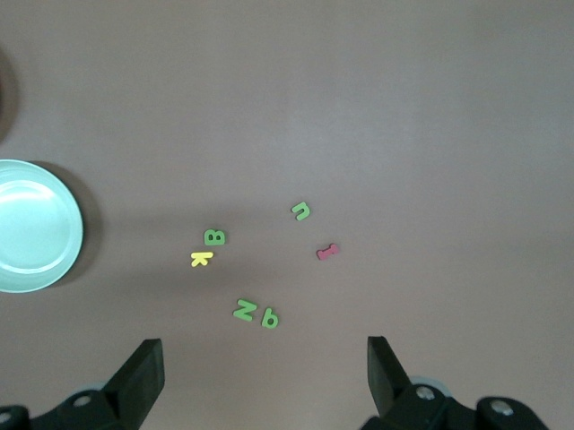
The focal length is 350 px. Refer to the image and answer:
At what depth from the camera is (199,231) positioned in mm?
546

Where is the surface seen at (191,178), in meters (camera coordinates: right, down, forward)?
(-0.150, -0.058, 0.534)

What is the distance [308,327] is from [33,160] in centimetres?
50.1

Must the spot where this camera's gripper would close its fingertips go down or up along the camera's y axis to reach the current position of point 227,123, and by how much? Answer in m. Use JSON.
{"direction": "up", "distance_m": 0.201}

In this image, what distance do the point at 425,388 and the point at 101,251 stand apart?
0.551 metres

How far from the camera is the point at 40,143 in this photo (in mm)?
517

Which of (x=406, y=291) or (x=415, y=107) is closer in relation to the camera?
(x=415, y=107)

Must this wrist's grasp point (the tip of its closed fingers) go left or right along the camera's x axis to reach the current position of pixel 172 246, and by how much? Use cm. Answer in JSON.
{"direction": "left", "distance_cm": 17.3}

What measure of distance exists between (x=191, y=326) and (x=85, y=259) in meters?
0.198

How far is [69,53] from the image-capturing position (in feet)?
1.648

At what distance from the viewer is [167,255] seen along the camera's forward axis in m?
0.548

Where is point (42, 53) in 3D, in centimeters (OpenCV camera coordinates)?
(-35.9, -23.8, 50.1)

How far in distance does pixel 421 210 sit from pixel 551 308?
293 millimetres

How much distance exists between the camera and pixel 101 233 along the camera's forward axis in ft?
1.767

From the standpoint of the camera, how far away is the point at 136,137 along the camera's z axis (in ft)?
1.714

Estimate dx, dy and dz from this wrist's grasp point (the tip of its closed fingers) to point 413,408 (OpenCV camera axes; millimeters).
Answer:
(46, -5, -67)

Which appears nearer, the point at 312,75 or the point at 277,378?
the point at 312,75

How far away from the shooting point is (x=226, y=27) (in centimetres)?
50.7

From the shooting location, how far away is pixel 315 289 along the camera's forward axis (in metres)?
0.566

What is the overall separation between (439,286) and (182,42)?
21.93 inches

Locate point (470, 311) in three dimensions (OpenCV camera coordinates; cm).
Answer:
(30.8, 16.1, 58.4)

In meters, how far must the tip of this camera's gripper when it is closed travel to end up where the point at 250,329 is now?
0.429

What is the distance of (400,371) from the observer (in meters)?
0.118

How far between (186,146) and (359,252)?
31.8 centimetres

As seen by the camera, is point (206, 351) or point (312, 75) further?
point (206, 351)
